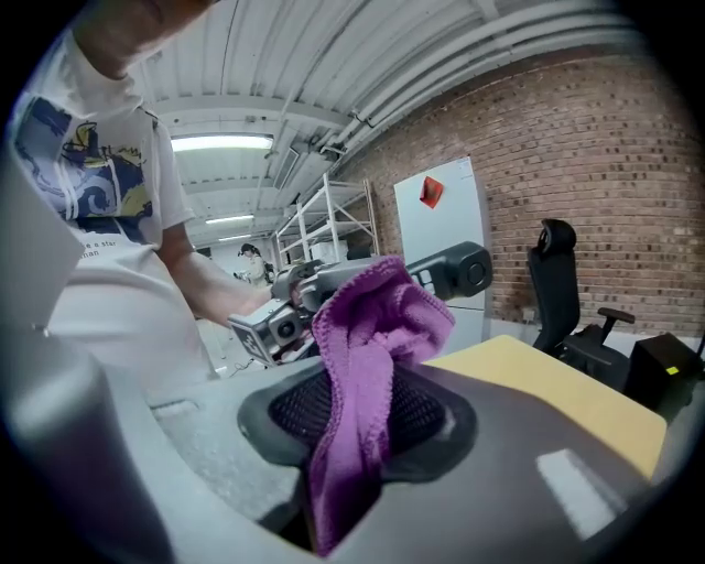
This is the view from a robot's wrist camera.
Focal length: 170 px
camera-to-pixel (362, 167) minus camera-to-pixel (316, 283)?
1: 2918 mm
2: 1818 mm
2
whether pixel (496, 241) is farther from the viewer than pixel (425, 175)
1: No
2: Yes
2
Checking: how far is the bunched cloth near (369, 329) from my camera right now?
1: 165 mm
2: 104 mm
2
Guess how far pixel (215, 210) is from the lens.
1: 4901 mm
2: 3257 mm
2
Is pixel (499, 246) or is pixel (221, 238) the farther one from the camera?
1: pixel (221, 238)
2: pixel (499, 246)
1
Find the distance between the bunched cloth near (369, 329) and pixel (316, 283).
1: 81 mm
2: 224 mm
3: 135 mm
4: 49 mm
1
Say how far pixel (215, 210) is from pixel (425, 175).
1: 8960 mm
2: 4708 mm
2
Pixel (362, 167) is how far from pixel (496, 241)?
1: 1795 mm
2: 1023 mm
1
